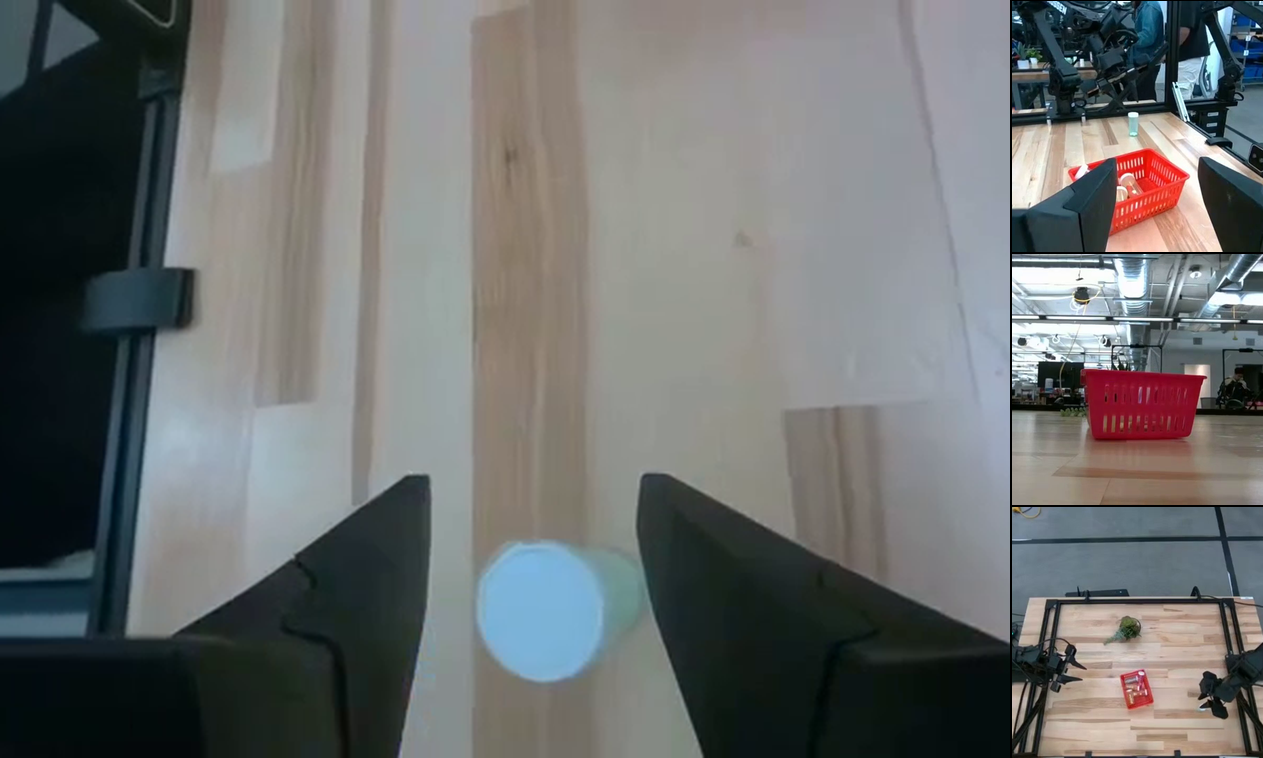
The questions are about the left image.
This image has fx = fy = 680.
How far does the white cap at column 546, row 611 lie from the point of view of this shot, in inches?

About 5.9 in from the camera.

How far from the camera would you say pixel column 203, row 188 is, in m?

0.291 m from the camera.

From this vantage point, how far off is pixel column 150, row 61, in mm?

Somewhere near 306 mm.

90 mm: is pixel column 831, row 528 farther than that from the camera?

Yep.

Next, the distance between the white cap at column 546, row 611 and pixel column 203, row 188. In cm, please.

About 24.0 cm, straight-line.

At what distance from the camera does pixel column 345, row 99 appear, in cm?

About 27.1 cm.

